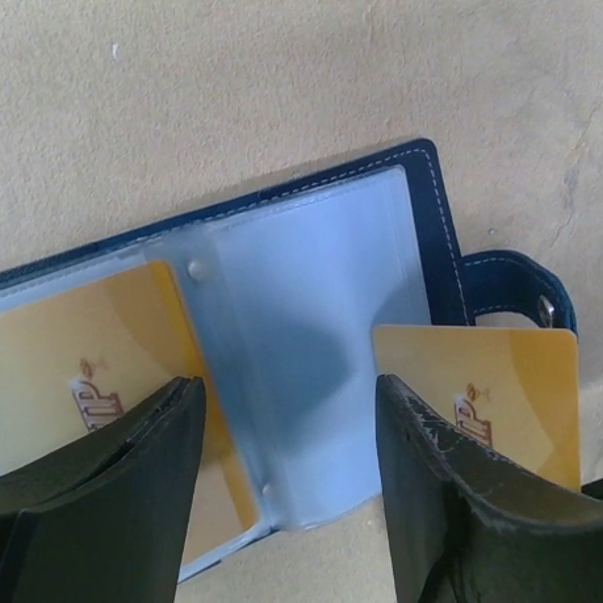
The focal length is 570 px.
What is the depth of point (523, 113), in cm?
18.3
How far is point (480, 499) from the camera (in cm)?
7.1
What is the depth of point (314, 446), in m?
0.167
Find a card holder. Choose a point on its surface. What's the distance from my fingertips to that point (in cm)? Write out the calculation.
Where the fingertips would meet: pixel (287, 388), depth ≈ 14.8 cm
Card holder: pixel (322, 258), depth ≈ 15.7 cm
Forward = object depth - fingertip depth = 15.7 - 14.8 = 0.9 cm
Right of the fingertips ≈ 0.9 cm
Down from the fingertips ≈ -3.5 cm
Distance = sqrt(forward^2 + right^2 + down^2) = sqrt(0.9^2 + 0.9^2 + (-3.5)^2) = 3.7 cm
